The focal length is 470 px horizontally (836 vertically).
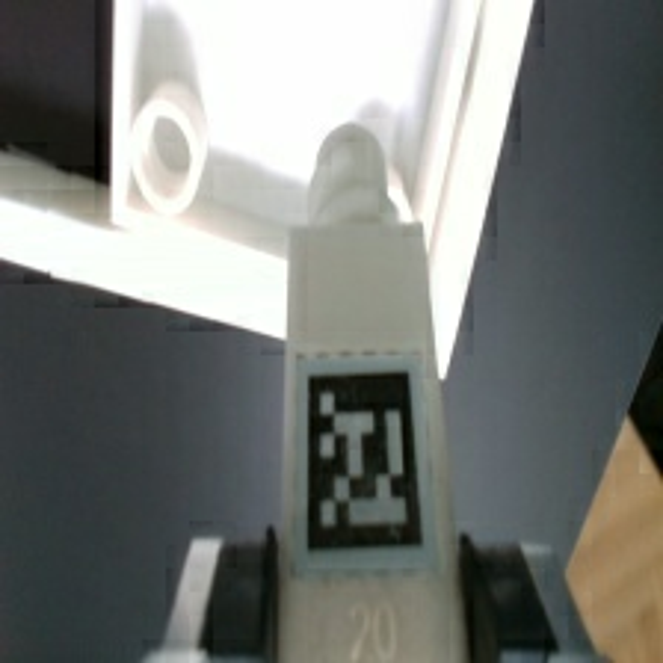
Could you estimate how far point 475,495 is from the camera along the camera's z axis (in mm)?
322

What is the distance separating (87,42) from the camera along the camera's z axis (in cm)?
18.4

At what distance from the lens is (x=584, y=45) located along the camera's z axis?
7.79 inches

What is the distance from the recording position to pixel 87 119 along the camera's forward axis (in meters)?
0.194

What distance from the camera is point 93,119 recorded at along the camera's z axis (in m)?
0.195
